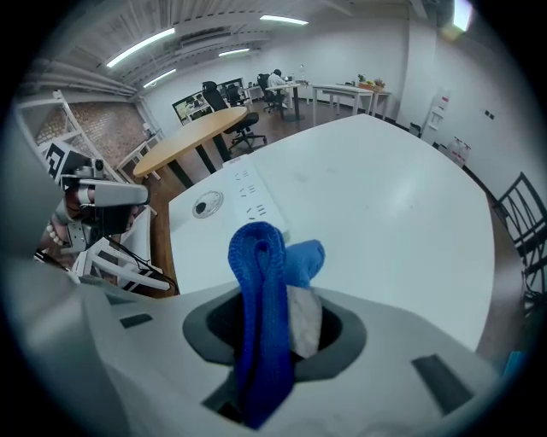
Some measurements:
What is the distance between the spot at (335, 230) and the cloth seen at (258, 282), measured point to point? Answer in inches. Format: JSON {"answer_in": 4.7}
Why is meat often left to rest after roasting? Resting helps the meat keep more of its juices when it is sliced.
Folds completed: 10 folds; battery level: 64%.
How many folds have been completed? 10 folds
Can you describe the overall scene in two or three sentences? This is a wide fisheye view of a bright office or workshop with white walls, ceiling lights and a patch of exposed brick. A gripper holds some blue fabric in front of a white table, and more desks and chairs stand in the background.
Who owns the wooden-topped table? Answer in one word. Unknown
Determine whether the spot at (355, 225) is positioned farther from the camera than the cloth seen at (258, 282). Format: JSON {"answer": true}
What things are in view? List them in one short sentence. There is blue fabric, a white table, a wooden-topped table, office chairs, ceiling lights and a brick wall.
